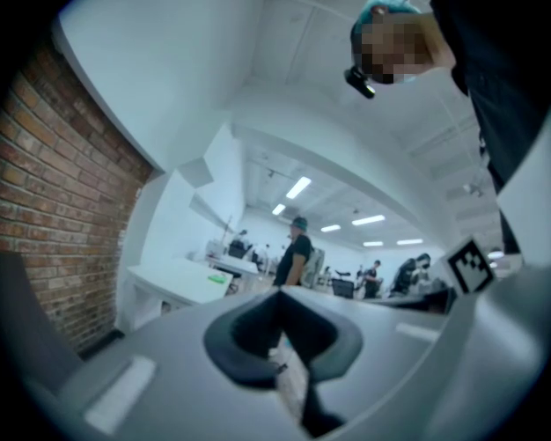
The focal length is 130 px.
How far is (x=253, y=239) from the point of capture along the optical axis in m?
5.219

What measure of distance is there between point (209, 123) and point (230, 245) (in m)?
2.605

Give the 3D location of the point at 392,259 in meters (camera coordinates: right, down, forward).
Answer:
(4.862, 1.607, 4.333)

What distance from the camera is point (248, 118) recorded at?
1.057m

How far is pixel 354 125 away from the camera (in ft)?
4.556

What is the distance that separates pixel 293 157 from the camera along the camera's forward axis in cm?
130.6

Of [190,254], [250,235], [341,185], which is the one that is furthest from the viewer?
[250,235]

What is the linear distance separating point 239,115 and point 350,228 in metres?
5.556

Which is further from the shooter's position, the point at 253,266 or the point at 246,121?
the point at 253,266

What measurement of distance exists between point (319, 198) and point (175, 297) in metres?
4.003

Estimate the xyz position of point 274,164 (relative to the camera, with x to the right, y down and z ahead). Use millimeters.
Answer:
(-32, -1328, 2977)

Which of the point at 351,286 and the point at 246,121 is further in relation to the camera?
the point at 351,286

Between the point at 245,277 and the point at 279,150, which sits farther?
the point at 245,277

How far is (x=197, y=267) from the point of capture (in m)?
1.131

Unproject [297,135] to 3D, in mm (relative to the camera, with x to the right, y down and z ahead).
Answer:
(204, -810, 1135)

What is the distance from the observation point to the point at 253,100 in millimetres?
1106

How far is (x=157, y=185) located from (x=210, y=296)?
2.628ft

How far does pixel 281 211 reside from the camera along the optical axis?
5455 millimetres

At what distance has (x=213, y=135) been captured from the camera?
843 millimetres

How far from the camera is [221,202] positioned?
223.2cm

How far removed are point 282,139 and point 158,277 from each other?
55.54 inches

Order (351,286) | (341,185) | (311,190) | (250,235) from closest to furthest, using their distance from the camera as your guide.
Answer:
1. (351,286)
2. (341,185)
3. (311,190)
4. (250,235)

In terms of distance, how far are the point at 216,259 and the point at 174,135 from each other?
5.535ft
